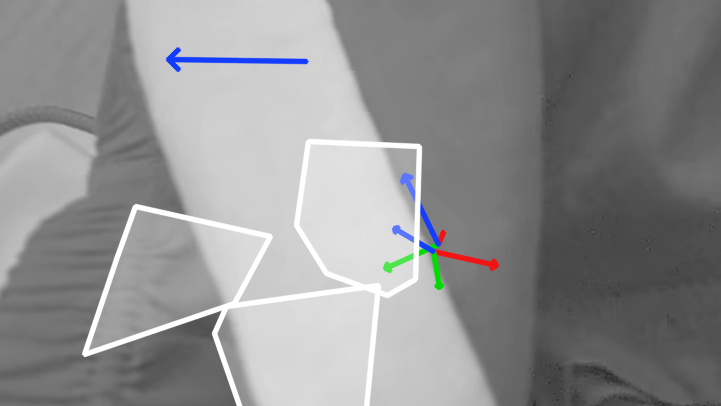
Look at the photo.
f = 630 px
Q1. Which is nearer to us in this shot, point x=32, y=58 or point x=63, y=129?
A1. Point x=63, y=129.

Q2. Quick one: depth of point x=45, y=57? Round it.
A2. 79 cm.

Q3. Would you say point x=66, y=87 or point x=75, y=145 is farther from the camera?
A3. Point x=66, y=87.

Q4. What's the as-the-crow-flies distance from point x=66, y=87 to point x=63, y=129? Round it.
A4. 28 cm.

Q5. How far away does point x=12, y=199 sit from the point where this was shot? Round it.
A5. 53 cm.

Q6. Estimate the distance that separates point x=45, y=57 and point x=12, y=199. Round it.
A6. 31 cm.

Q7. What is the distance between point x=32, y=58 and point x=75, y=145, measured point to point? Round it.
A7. 35 cm.

